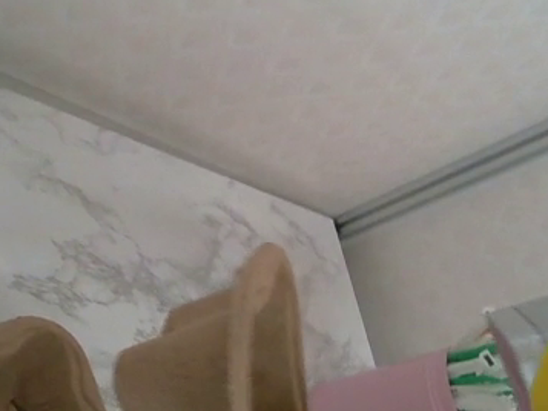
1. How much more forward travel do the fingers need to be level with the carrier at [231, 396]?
About 1.2 in.
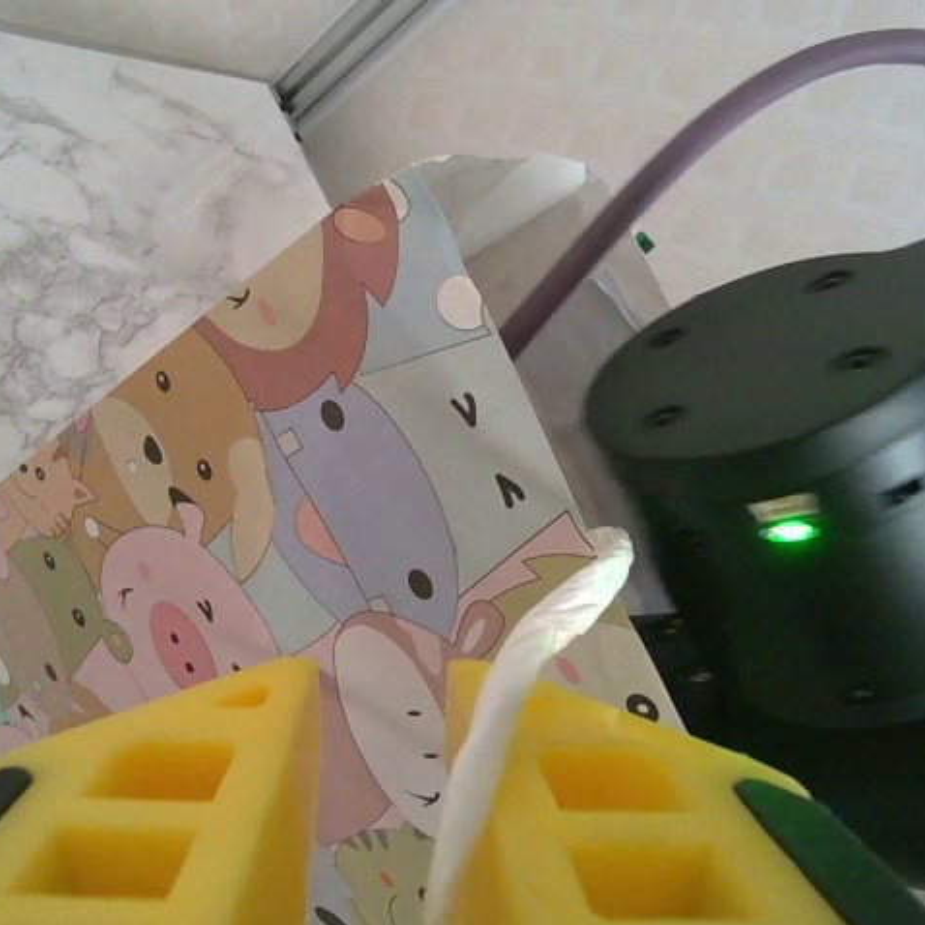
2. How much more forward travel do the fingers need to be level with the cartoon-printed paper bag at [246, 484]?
About 2.8 in.
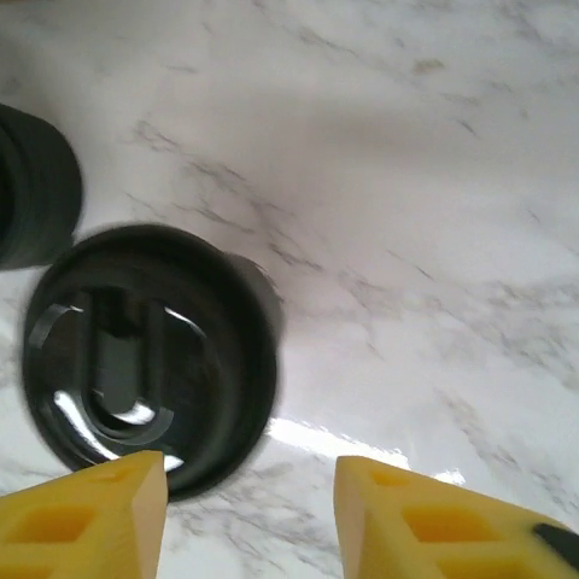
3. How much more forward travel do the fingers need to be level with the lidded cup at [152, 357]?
About 1.7 in.
